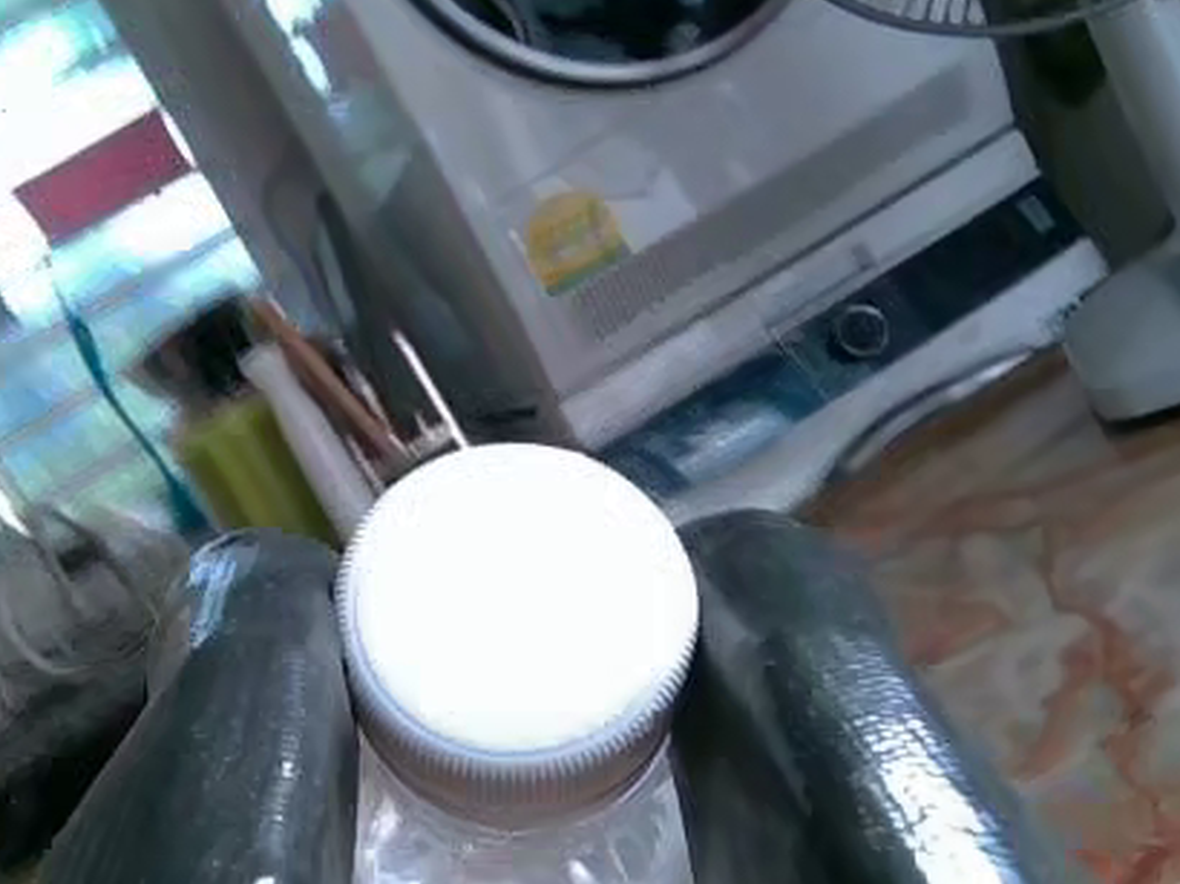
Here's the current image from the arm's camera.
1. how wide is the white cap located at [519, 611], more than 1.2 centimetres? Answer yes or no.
Yes
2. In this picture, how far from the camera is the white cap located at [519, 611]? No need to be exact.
3 inches
